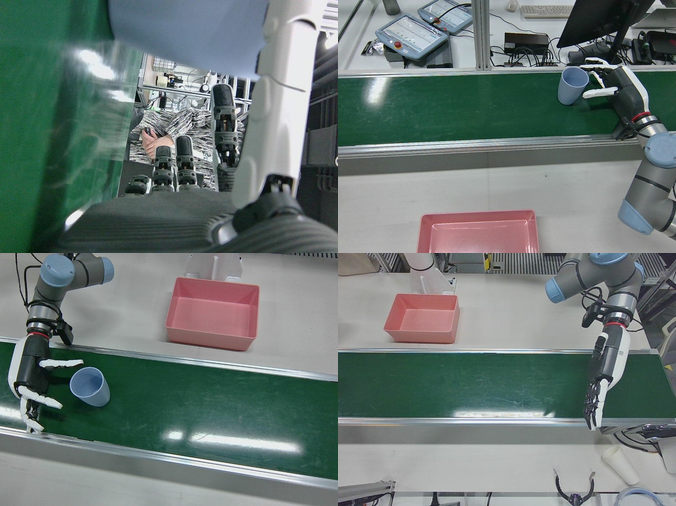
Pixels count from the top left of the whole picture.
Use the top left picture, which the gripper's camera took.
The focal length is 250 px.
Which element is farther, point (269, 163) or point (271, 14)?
point (271, 14)

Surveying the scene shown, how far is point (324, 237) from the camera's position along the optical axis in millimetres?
93

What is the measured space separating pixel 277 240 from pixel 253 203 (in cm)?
1.5

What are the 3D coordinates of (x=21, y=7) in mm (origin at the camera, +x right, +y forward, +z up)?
(-67, 110, 55)

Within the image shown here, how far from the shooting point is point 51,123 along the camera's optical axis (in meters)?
0.15

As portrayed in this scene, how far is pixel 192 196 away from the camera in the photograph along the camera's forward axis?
13.6 cm

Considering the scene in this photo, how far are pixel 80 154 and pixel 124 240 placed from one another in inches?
4.82

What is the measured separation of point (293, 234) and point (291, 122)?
43 mm

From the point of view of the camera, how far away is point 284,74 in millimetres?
100

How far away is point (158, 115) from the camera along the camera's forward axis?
1.35m

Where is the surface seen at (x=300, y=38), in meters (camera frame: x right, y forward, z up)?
(0.075, 0.141, 0.052)

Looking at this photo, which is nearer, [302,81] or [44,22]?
[302,81]

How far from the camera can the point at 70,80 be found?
0.547 ft

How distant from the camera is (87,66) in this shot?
192mm

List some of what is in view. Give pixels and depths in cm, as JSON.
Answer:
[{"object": "cup", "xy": [185, 25], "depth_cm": 22.7}]

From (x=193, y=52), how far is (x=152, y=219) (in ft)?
0.60

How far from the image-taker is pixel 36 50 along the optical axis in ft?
0.41

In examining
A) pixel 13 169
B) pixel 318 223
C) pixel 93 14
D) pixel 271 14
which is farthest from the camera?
pixel 93 14
